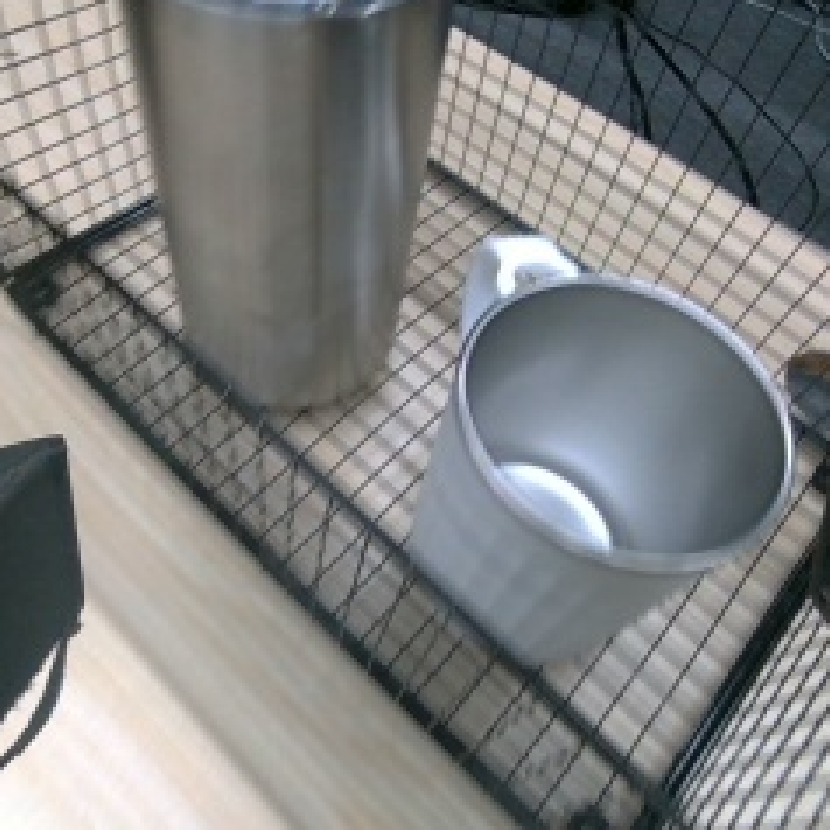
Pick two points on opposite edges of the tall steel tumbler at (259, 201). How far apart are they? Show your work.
Actual size ≈ 7.8 cm
Edge pixels: (159, 201), (418, 201)
Apparent size = 418 - 159 = 259 px
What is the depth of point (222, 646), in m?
0.258
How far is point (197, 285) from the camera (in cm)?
24.9
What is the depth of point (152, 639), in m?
0.257
